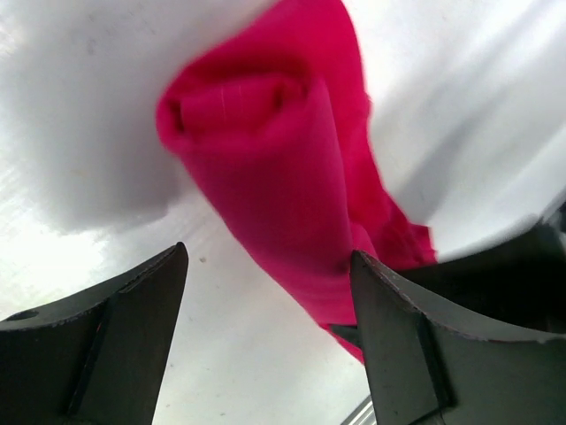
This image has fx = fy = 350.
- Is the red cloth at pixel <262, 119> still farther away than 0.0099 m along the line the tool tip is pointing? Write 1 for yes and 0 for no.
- 1
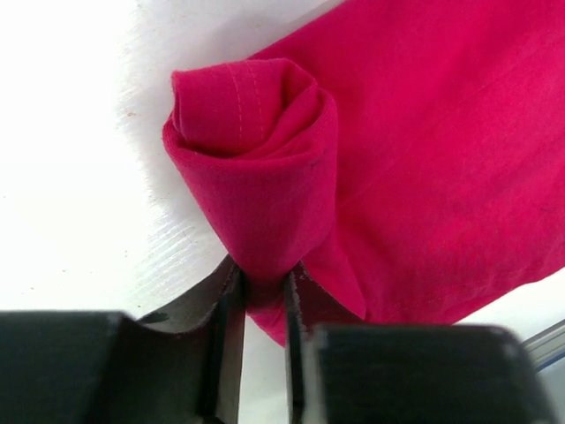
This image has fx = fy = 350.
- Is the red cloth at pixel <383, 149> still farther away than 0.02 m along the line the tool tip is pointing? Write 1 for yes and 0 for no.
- 1
